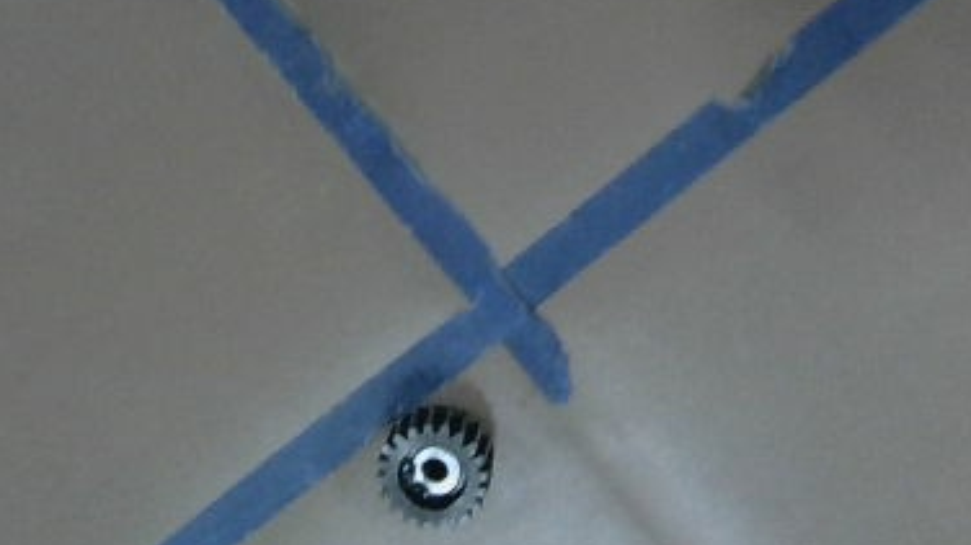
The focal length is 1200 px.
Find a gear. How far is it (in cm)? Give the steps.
Location: (435, 461)
Opposite edges: (435, 406), (435, 523)
Apparent span = 523 - 406 = 117 px
Real span ≈ 2.4 cm
Distance from the camera = focal length * real span / apparent span = 1200 * 2.4 / 117 = 24.6 cm
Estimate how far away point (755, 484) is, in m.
0.232
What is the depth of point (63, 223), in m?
0.236
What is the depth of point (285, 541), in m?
0.244
